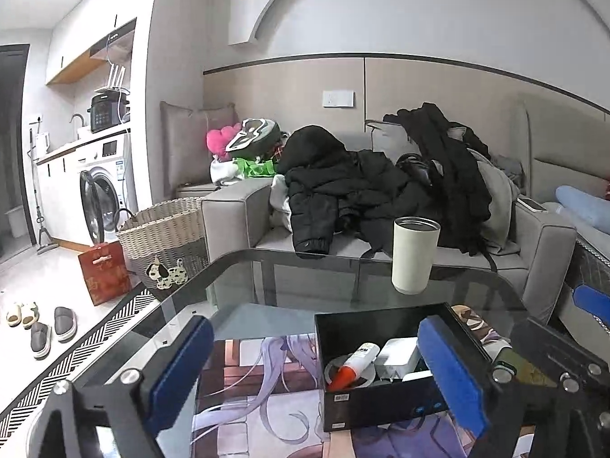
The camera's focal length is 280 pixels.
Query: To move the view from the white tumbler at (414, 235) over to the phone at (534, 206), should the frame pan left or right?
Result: Right
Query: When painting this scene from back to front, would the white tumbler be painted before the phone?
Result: No
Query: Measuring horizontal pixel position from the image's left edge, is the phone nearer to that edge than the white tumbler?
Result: No
